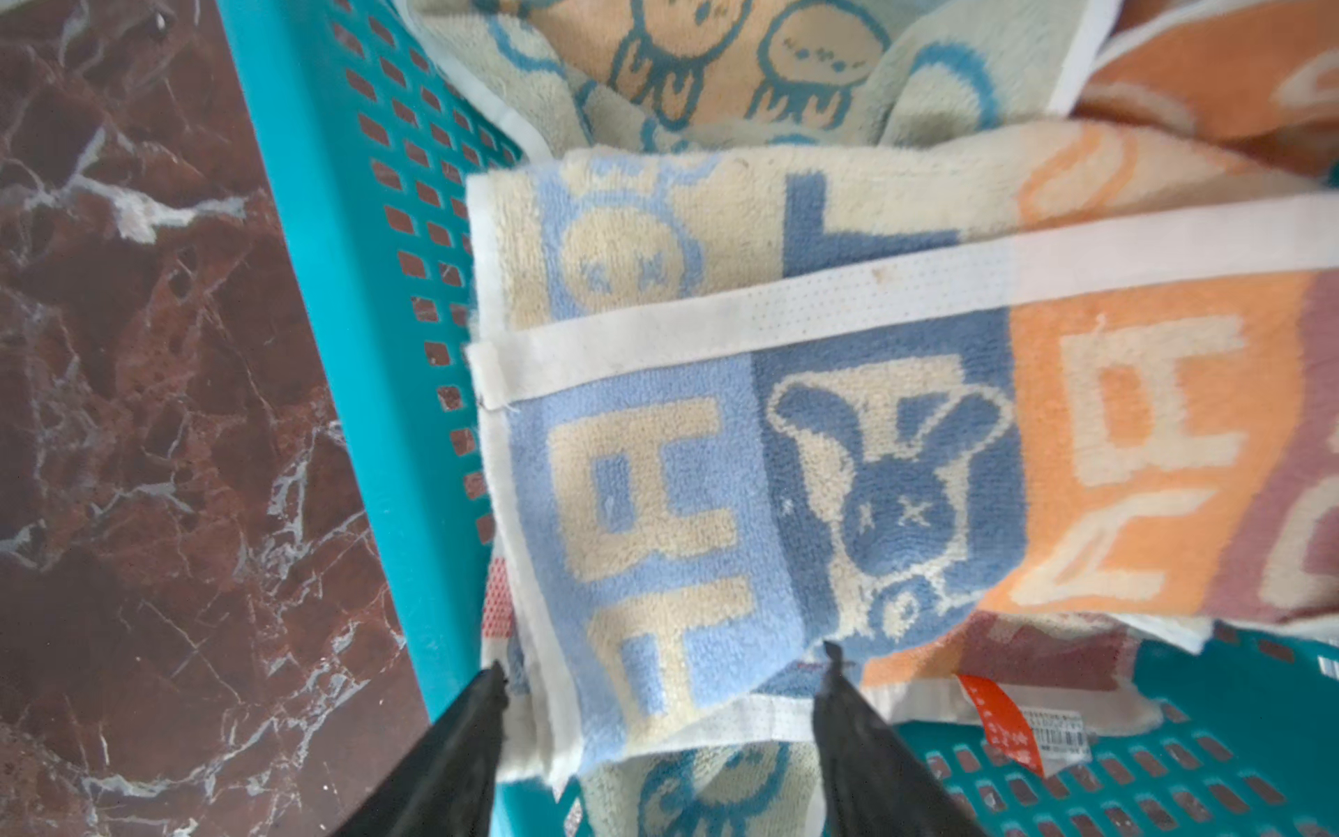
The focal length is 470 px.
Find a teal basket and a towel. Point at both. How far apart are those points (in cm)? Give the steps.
Teal basket: pixel (374, 141), depth ~ 11.5 cm
Towel: pixel (634, 74), depth ~ 19.2 cm
Difference across the image ~ 9.1 cm
Depth difference = 19.2 - 11.5 = 7.7 cm
Distance = sqrt(difference across the image**2 + depth difference**2) = sqrt(9.1**2 + 7.7**2) = 11.9 cm
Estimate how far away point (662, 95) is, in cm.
19.2
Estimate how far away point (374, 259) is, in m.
0.106
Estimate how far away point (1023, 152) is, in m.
0.104
